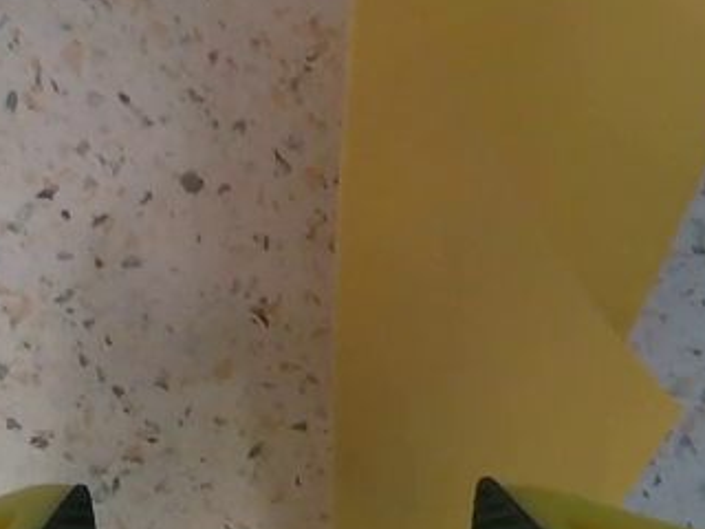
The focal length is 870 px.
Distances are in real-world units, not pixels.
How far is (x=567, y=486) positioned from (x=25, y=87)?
0.116m

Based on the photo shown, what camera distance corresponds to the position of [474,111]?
154mm

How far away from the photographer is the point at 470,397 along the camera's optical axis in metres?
0.154

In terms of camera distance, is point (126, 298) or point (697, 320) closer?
point (126, 298)

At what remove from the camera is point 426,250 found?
151mm

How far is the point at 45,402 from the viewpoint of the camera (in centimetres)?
13.2

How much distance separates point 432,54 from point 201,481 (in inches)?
3.24

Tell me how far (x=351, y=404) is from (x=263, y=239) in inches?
1.25

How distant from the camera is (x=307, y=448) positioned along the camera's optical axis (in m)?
0.146

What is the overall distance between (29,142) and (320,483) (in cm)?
7.3

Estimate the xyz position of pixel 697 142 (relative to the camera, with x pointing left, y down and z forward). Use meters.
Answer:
(-0.066, -0.024, 0.171)

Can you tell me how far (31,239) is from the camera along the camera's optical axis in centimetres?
13.1

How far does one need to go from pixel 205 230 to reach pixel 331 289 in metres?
0.024

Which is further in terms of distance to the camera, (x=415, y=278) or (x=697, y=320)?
(x=697, y=320)

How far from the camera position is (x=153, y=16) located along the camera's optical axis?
137 millimetres

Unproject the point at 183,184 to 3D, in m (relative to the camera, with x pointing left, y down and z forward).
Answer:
(0.028, -0.013, 0.139)

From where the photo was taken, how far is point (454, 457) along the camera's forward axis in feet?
0.503

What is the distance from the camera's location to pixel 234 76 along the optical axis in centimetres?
14.1

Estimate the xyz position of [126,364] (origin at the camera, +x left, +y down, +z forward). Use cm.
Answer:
(3.6, 1.6, 13.6)

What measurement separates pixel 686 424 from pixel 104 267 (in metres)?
0.112

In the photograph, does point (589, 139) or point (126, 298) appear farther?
point (589, 139)
